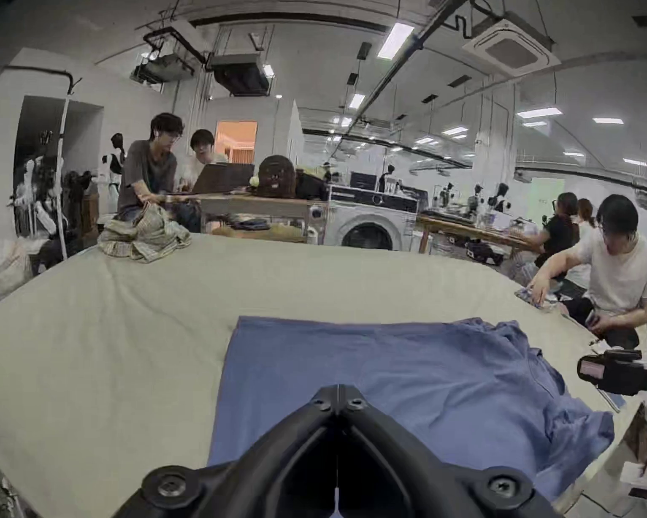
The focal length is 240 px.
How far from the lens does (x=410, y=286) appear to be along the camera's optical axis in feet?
2.387

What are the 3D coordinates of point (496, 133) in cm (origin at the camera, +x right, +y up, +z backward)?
(464.3, 357.3, -490.0)

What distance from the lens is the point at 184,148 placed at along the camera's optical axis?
15.911ft

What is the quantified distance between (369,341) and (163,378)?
0.345 metres

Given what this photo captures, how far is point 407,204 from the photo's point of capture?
1.466 metres

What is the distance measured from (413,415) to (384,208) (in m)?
1.340

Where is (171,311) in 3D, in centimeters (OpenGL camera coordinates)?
(-30.6, -9.8, -41.5)

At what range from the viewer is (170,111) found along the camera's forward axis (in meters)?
4.416

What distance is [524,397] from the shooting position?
26.6 cm

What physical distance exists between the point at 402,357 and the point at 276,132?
6.397 metres

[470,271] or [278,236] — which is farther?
[278,236]

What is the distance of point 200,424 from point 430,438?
0.276 meters

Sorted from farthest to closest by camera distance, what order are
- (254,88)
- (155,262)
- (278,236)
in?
(254,88)
(278,236)
(155,262)

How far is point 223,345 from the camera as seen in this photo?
1.162 ft

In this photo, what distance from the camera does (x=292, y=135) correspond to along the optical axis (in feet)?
20.341

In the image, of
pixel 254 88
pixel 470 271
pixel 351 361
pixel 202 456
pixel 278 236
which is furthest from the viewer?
pixel 254 88

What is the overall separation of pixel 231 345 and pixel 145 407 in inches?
6.69

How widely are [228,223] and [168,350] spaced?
1826 millimetres

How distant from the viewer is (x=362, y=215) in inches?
57.77

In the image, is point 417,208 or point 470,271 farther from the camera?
point 417,208

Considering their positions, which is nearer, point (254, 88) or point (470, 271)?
point (470, 271)

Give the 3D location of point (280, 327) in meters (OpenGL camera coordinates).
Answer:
(-0.080, -0.124, -0.423)

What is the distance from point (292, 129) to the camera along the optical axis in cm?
598.2
